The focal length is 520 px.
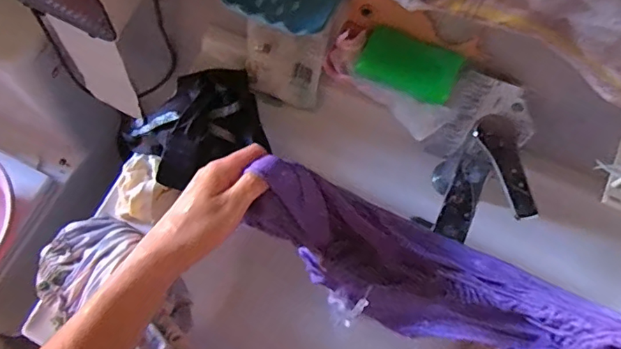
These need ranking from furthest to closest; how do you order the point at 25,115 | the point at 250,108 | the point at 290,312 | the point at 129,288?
the point at 25,115 → the point at 290,312 → the point at 250,108 → the point at 129,288

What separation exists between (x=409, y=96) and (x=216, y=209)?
0.932 ft

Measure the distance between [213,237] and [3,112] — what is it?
1.055 m

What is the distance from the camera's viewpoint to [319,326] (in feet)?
2.398

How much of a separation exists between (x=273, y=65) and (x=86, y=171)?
69.6 cm

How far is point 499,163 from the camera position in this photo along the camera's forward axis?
0.554 m

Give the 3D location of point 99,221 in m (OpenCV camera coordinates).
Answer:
(-0.272, 0.060, 0.633)

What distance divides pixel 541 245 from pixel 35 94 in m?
1.089

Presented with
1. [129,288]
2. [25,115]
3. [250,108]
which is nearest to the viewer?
[129,288]

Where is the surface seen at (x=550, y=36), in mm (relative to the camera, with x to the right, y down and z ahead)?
(132, -76, 312)

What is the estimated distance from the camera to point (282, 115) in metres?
0.755

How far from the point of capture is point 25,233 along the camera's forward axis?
1.078 meters

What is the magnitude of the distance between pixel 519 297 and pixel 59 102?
1.125 metres

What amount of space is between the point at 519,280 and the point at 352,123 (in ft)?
1.207

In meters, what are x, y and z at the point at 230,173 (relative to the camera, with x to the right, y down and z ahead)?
(-0.067, 0.000, 0.423)

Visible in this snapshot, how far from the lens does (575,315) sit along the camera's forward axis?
405mm

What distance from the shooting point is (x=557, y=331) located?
16.36 inches

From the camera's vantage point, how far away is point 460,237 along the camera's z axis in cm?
56.2

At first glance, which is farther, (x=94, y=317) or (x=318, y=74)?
(x=318, y=74)

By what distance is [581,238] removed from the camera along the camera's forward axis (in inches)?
26.37

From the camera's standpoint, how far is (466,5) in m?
0.313

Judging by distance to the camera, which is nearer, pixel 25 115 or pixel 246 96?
pixel 246 96
